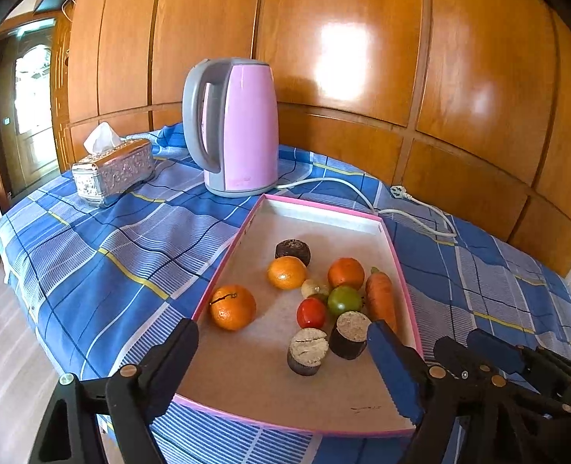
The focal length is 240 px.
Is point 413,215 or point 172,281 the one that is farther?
point 413,215

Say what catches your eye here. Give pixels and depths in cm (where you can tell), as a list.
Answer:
- green tomato (344, 299): 20.7 cm
- red tomato (310, 312): 19.7 cm
- stemmed orange (232, 307): 18.0 cm
- silver tissue box (114, 171): 38.0 cm
- small pale fruit (314, 287): 22.1 cm
- pink-rimmed tray (222, 283)

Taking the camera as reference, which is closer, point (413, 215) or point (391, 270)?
point (391, 270)

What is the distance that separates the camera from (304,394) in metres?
0.15

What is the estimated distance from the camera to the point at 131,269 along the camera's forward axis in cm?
24.4

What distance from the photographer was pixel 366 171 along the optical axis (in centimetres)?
54.0

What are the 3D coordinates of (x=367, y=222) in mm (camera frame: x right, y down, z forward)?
(123, -16, 347)

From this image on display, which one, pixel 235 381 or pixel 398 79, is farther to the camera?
pixel 398 79

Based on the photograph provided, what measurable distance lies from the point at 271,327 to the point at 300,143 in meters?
0.47

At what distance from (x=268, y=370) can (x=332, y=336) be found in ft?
0.20

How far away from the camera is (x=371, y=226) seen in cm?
34.8

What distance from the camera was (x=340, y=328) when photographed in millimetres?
180

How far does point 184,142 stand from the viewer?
2.110ft

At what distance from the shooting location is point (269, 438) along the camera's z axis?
0.398 ft

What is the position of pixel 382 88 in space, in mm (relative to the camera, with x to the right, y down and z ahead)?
(213, -321, 433)

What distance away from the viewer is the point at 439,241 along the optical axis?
1.221ft

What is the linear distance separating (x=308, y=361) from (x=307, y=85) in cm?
54.8

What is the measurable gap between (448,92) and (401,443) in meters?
0.60
